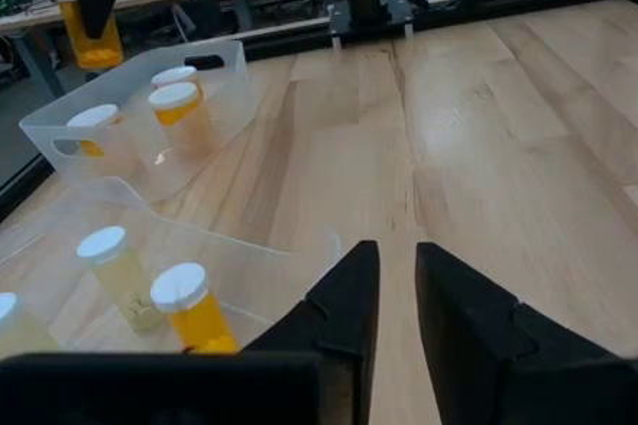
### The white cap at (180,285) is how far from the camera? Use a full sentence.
The distance between the lens and the white cap at (180,285) is 8.7 in.

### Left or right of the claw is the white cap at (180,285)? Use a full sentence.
Compared with the jaws, the white cap at (180,285) is off to the left.

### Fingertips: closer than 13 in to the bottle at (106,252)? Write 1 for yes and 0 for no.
1

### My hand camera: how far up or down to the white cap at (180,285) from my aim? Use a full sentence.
Measured in the wrist cam image, the white cap at (180,285)'s vertical distance from the end effector's aim line is 2.5 in down.

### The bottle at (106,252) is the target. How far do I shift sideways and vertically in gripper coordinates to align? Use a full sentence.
To line the gripper up with the bottle at (106,252) in its own frame, it should move 6.0 in left and 2.6 in down.

